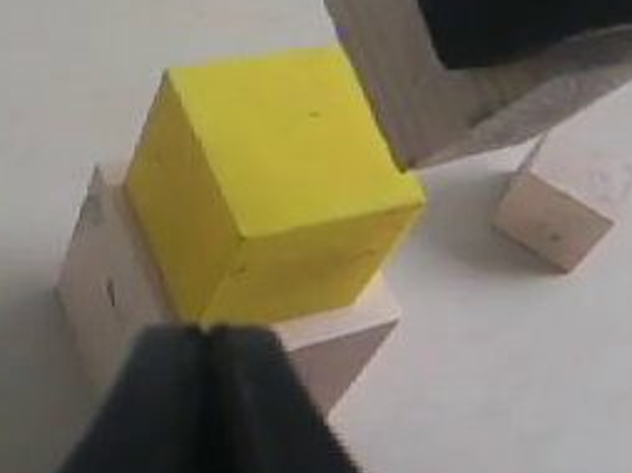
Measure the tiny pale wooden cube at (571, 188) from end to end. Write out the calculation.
Physical size ≈ 5.0 cm
Endpoints: (533, 249), (596, 150)
Size in the image = sqrt((596 - 533)^2 + (249 - 150)^2) = 117 px
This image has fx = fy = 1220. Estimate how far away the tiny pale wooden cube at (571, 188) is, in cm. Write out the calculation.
Depth = focal length * physical size / size in the image = 1220 * 5.0 / 117 = 52.1 cm
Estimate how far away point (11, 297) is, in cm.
45.1
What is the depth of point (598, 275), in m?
0.533
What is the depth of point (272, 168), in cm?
34.1
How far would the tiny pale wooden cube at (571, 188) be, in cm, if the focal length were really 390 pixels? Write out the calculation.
Depth = focal length * physical size / size in the image = 390 * 5.0 / 117 = 16.7 cm
